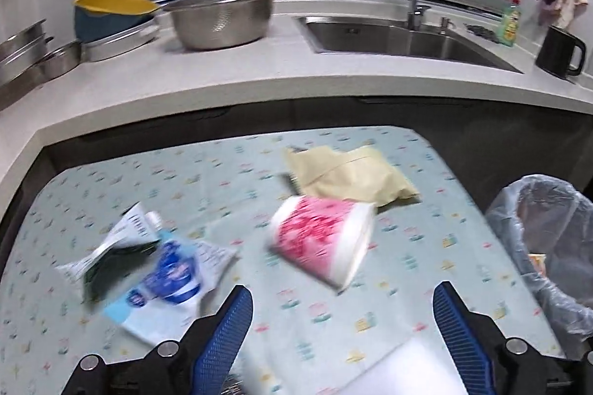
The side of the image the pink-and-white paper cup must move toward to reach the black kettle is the right.
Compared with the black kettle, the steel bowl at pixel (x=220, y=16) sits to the left in the photo.
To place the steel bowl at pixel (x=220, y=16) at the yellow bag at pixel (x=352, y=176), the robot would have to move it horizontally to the right in the image.
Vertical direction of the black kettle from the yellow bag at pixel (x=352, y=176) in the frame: up
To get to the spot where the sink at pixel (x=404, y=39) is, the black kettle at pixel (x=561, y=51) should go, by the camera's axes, 51.2 centimeters to the left, 4.6 centimeters up and 18.2 centimeters forward.
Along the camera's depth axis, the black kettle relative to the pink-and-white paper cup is farther.
